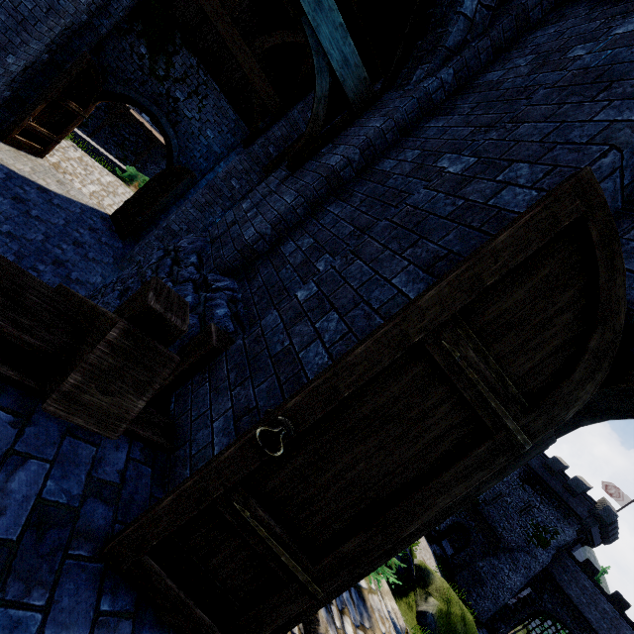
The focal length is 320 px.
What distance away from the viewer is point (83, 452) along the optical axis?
67.9 inches

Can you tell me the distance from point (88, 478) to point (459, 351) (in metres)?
1.94

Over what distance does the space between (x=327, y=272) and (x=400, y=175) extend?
174 centimetres

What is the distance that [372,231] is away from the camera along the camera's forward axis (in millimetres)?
2484

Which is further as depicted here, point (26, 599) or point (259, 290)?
point (259, 290)

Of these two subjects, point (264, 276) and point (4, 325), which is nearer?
point (4, 325)

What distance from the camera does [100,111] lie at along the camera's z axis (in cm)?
2503

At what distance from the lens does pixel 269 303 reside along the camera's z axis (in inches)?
131

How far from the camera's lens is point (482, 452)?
1373 mm

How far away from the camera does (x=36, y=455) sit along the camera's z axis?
1.52 m

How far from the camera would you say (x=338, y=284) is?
229 centimetres

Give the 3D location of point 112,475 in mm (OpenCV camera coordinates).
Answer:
(-1142, 888, 1770)

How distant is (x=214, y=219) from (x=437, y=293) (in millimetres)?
9829

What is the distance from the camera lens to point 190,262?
4.52 metres

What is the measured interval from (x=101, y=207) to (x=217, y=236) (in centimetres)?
958

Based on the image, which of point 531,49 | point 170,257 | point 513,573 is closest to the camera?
point 531,49

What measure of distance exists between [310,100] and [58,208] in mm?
7933

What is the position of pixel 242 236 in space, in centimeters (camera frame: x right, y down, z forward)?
(-103, -111, 436)

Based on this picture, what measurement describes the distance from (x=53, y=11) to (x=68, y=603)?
1061 centimetres

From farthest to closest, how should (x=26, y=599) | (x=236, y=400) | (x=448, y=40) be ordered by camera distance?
(x=448, y=40)
(x=236, y=400)
(x=26, y=599)

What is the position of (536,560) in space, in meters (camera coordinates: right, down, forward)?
(22.30, 24.72, 32.22)

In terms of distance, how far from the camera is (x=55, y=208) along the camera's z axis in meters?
9.08
